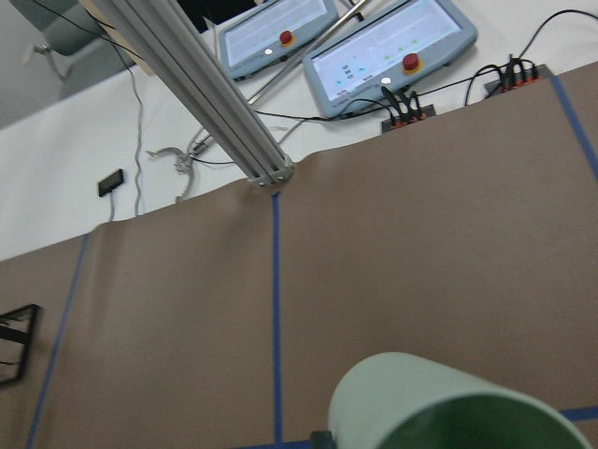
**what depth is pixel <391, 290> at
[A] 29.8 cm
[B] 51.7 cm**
[B] 51.7 cm

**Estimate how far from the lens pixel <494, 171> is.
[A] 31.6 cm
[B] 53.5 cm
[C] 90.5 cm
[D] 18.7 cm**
[B] 53.5 cm

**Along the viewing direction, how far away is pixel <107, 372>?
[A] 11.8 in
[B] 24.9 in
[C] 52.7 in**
[B] 24.9 in

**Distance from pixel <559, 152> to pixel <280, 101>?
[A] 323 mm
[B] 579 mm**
[B] 579 mm

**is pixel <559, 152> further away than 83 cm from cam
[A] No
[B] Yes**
[A] No

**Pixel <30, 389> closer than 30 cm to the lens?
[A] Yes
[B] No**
[B] No

